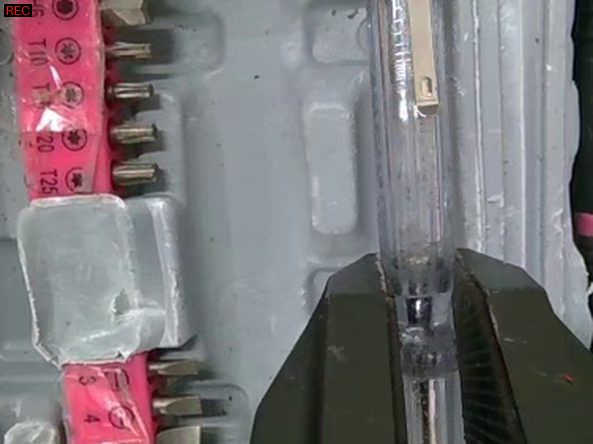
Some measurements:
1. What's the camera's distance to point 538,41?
Roughly 10.2 cm
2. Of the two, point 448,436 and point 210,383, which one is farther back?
Point 210,383
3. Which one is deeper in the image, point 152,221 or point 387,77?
Point 152,221
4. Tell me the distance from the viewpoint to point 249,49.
Roughly 12.1 cm
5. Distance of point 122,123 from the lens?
Roughly 12.2 cm
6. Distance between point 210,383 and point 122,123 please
Roughly 5.5 cm
